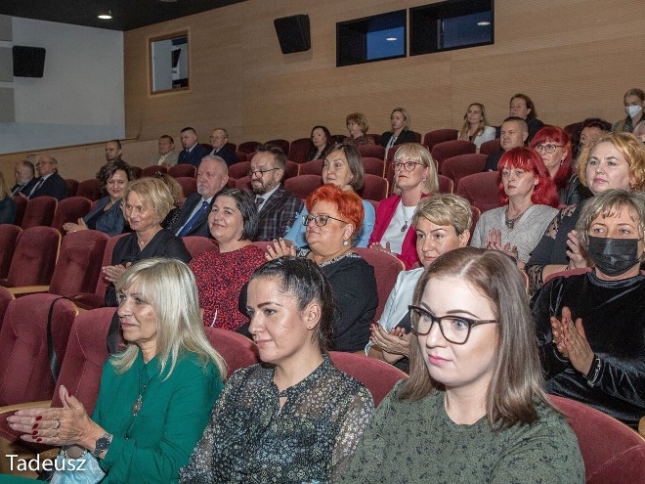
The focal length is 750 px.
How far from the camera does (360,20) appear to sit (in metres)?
8.71

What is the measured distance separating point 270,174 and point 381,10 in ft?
16.1

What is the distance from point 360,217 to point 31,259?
248 cm

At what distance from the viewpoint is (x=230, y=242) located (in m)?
2.93

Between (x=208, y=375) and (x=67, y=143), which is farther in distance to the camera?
(x=67, y=143)

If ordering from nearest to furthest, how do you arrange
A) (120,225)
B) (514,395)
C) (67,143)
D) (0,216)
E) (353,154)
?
(514,395) → (353,154) → (120,225) → (0,216) → (67,143)

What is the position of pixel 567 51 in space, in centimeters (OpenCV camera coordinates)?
(230, -179, 704)

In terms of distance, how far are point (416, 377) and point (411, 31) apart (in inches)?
289

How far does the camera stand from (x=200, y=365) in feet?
6.16

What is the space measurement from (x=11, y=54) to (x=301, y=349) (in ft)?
36.2

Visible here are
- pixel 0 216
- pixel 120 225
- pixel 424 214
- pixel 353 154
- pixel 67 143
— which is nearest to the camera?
pixel 424 214

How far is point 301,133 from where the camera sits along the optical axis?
9.59m

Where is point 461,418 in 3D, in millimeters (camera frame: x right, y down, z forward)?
(246, 313, 1327)

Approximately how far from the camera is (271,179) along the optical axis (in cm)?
425

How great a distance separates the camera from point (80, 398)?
2.30 metres

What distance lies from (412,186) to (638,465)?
226 centimetres

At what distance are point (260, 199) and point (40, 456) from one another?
233 cm

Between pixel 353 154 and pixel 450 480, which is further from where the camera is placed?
pixel 353 154

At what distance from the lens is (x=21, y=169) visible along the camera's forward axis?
25.9 ft

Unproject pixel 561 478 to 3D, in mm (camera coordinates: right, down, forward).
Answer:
(375, 372, 1180)

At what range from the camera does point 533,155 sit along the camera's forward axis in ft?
9.86

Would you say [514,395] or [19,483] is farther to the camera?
[19,483]

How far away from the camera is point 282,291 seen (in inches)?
66.5
